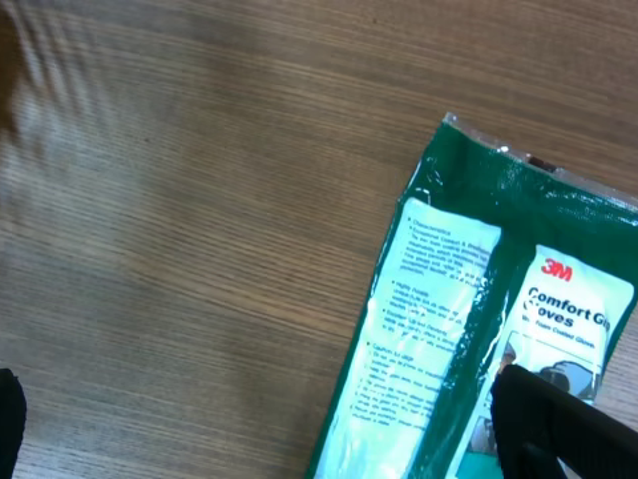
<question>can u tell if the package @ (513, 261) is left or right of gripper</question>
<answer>right</answer>
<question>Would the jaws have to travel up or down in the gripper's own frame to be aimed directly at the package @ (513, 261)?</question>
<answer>down</answer>
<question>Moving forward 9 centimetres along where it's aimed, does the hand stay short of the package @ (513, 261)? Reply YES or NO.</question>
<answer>YES</answer>
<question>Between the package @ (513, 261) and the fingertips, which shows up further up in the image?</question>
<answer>the package @ (513, 261)</answer>
